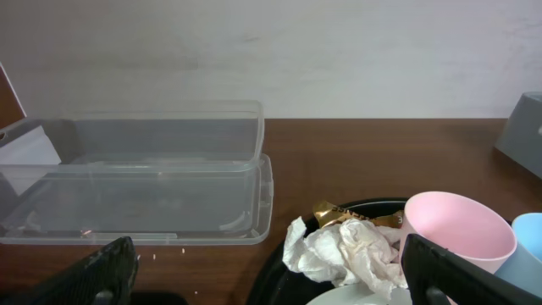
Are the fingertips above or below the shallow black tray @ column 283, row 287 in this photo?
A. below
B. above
B. above
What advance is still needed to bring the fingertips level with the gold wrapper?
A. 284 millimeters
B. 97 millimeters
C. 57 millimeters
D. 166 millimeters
D. 166 millimeters
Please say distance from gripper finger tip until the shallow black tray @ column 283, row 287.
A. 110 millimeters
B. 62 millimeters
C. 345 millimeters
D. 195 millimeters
D. 195 millimeters
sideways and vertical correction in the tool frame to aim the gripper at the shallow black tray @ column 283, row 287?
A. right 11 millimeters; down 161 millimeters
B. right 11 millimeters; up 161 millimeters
A. right 11 millimeters; down 161 millimeters
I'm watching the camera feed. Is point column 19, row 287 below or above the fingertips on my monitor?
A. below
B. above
A. below
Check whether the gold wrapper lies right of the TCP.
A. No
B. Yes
B. Yes
